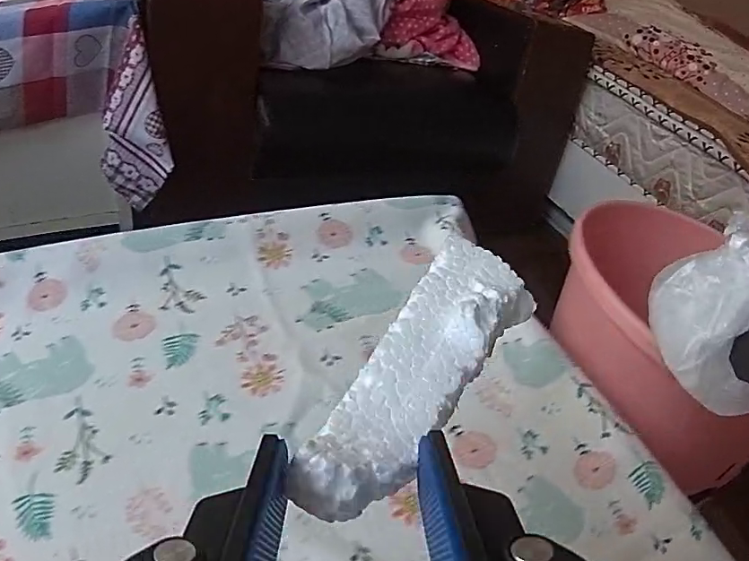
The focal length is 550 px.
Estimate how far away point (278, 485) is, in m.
0.11
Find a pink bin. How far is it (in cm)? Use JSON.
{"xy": [621, 243], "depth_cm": 41.2}
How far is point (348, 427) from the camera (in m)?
0.13
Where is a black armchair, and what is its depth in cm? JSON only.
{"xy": [257, 138], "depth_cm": 90.9}
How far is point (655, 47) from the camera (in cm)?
111.9
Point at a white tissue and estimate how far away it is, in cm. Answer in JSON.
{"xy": [437, 344], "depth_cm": 15.1}
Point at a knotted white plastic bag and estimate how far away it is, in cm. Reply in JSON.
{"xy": [726, 291], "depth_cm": 16.6}
